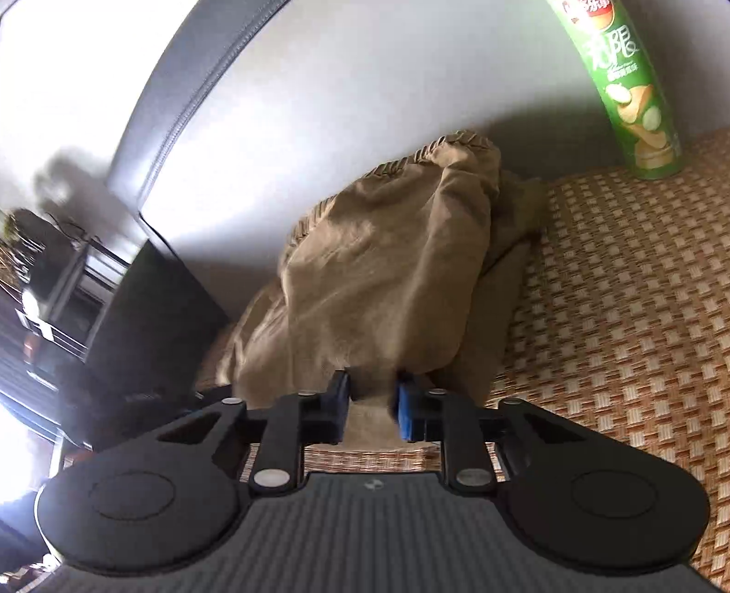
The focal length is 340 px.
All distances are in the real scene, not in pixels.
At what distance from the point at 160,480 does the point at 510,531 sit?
6.1cm

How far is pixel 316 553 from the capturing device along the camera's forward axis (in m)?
0.04

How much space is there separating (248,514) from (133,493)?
0.075 ft

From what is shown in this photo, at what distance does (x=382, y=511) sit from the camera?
0.160 feet

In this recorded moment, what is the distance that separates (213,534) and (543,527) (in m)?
0.05

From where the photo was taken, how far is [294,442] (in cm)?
7.1

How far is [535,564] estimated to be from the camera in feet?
0.11

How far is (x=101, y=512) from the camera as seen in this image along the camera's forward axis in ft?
0.12

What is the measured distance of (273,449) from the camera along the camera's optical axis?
0.222ft

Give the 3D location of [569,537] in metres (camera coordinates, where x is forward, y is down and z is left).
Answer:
(0.037, 0.038, -0.032)

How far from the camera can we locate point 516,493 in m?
0.05

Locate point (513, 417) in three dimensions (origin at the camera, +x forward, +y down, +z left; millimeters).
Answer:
(79, 31, -38)

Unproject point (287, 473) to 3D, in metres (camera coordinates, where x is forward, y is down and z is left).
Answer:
(0.059, 0.034, 0.015)

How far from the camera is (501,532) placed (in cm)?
4.1

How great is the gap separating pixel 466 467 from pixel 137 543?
6.2 centimetres

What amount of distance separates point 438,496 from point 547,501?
20mm

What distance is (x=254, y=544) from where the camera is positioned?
1.59 inches

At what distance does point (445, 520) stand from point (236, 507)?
3.4cm
